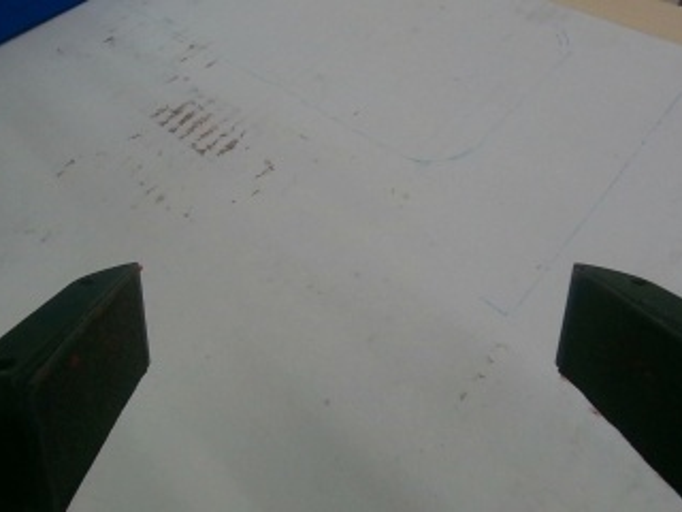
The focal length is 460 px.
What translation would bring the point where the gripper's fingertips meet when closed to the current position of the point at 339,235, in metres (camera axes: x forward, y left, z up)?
(0.156, 0.002, 0.018)

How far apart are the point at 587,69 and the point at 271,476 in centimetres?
32.7

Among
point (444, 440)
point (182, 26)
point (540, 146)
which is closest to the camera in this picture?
point (444, 440)

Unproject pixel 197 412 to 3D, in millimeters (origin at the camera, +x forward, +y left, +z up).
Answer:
(226, 72, -78)

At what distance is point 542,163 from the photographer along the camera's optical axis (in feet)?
0.942

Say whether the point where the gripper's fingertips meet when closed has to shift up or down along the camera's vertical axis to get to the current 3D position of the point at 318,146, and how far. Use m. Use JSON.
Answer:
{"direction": "up", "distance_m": 0.080}

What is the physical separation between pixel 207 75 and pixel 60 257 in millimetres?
183

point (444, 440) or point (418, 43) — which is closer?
point (444, 440)

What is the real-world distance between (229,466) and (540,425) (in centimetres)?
14.2

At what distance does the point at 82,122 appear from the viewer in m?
0.347

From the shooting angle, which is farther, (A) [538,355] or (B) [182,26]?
(B) [182,26]

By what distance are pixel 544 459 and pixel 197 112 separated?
0.311m

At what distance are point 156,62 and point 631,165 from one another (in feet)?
1.179

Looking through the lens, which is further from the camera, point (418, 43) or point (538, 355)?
point (418, 43)

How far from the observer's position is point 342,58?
0.363m

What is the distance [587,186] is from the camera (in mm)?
276

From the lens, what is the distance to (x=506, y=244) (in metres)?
0.259

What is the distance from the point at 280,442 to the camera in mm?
215

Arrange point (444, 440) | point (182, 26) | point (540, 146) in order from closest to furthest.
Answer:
point (444, 440)
point (540, 146)
point (182, 26)

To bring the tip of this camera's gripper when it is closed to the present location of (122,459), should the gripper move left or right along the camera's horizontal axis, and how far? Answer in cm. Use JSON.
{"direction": "left", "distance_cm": 10.6}

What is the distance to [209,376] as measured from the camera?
234 mm

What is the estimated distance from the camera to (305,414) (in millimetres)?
219

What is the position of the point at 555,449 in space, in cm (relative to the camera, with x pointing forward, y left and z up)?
(20.7, -9.2, -8.4)

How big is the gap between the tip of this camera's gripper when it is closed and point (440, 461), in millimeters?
132

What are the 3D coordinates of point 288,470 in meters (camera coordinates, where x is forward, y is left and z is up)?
(0.208, 0.024, -0.097)

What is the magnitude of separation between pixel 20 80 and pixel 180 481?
37.2cm

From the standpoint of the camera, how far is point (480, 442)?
0.209 m
